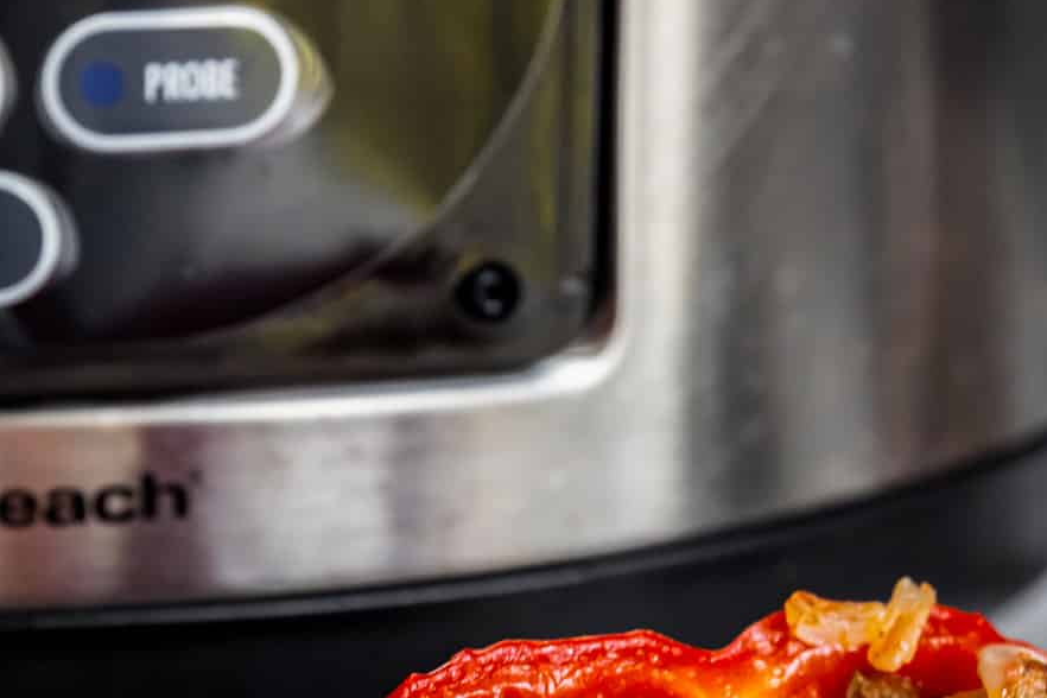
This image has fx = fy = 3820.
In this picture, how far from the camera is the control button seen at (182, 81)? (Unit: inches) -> From where the picture was taken, the control button seen at (182, 81) is about 14.7 in away.
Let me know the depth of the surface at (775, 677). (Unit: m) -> From the lens, the surface at (775, 677) is about 0.348 m away.
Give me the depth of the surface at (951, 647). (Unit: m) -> The z-distance from the camera to the surface at (951, 647) is 0.349 m.
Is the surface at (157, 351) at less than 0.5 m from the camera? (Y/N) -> Y
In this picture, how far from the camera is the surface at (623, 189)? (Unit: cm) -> In camera coordinates, the surface at (623, 189) has a depth of 39.5 cm.
